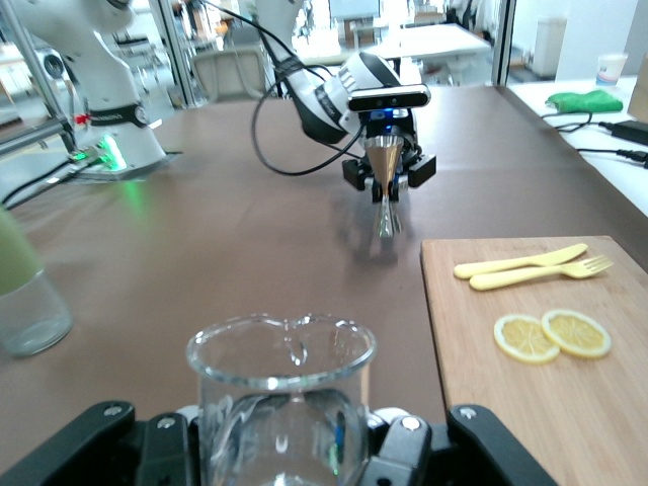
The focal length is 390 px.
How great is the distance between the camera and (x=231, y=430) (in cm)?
10.1

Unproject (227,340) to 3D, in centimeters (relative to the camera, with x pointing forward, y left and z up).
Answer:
(13.1, 3.3, -3.2)

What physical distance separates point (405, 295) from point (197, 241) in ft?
1.13

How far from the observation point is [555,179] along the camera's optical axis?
68.9 cm

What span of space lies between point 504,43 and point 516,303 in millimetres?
1213

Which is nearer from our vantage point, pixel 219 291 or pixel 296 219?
pixel 219 291

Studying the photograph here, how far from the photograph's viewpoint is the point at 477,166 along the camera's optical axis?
77.1 centimetres

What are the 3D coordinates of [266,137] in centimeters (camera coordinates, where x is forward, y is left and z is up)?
(108.8, 16.6, 29.9)

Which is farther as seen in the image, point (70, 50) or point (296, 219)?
point (70, 50)

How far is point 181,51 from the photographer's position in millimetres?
1483

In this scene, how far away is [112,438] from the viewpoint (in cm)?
10.1

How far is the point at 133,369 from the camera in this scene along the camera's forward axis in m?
0.41

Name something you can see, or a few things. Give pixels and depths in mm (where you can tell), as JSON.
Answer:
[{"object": "yellow knife", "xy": [518, 262], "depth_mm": 460}, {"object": "clear glass beaker", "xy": [281, 400]}, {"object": "green-sleeved bottle", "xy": [25, 293], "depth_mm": 419}, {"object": "yellow fork", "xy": [542, 274], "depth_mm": 434}, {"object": "steel jigger", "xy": [385, 187], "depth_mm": 504}]

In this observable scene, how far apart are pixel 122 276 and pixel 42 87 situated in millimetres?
1573

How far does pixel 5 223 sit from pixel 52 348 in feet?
0.49

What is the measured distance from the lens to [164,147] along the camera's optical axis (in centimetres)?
110.6

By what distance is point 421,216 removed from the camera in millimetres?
626

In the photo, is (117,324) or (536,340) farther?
(117,324)
